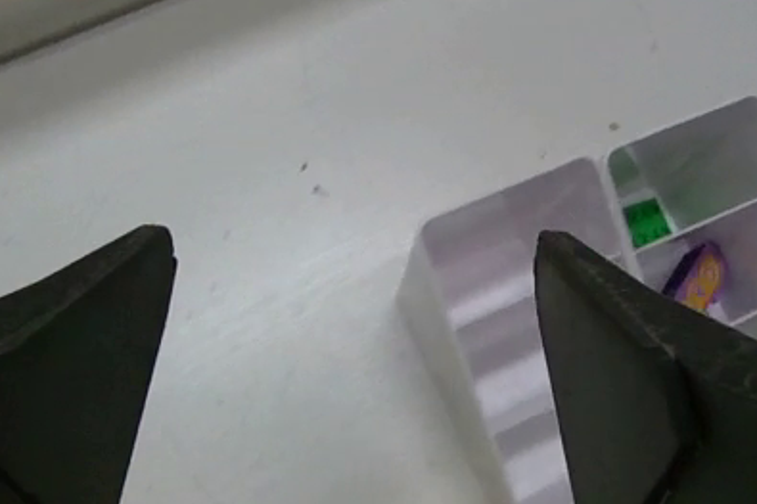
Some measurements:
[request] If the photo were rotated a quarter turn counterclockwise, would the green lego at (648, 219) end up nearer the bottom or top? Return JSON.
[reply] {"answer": "top"}
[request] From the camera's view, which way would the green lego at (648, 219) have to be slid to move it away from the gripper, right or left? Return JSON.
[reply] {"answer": "right"}
